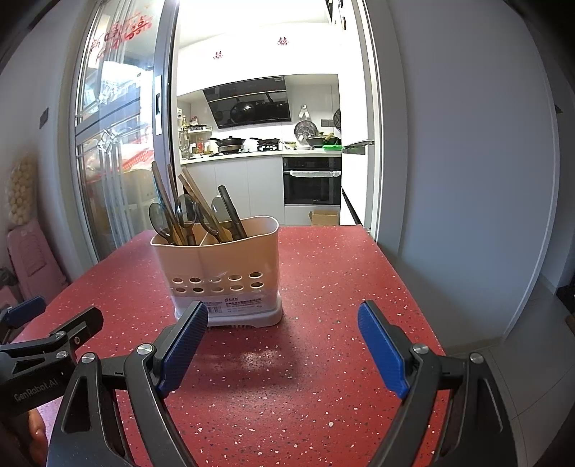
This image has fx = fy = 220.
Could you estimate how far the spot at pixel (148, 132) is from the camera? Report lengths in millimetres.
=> 595
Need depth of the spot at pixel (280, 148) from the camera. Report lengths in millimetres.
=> 2116
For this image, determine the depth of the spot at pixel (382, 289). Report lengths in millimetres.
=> 344
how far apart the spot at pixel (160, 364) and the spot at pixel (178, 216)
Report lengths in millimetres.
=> 258
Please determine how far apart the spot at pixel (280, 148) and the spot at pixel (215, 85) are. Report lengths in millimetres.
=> 1019
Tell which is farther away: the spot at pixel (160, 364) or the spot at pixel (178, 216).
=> spot at pixel (178, 216)
